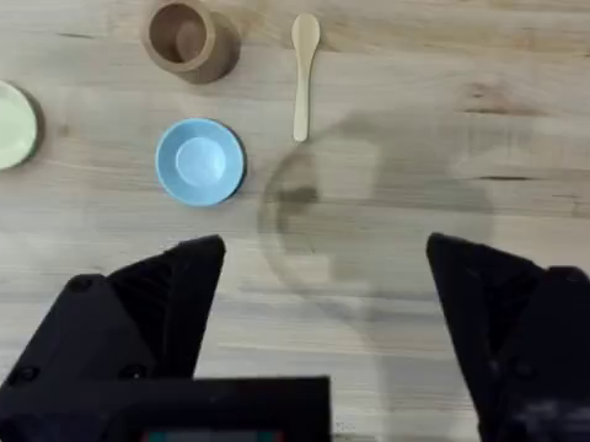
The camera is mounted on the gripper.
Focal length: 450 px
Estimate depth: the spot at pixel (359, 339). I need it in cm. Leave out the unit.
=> 43.4
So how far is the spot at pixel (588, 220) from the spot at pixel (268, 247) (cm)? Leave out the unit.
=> 30.1
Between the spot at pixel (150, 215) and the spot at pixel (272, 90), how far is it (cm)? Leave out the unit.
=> 16.1
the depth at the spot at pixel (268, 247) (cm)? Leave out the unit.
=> 42.5
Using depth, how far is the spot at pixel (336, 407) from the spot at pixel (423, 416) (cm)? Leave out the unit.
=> 8.8
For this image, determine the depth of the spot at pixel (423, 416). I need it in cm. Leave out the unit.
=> 44.3
